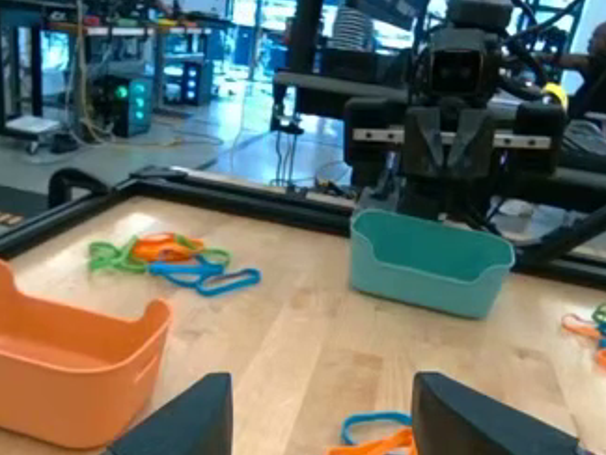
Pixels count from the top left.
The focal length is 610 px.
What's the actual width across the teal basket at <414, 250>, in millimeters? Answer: Approximately 139 millimeters.
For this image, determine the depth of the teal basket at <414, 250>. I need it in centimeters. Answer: Maybe 63.7 centimeters.
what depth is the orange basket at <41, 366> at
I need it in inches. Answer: About 11.9 inches from the camera.
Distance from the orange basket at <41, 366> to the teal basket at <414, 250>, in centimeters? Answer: Looks like 43.8 centimeters.
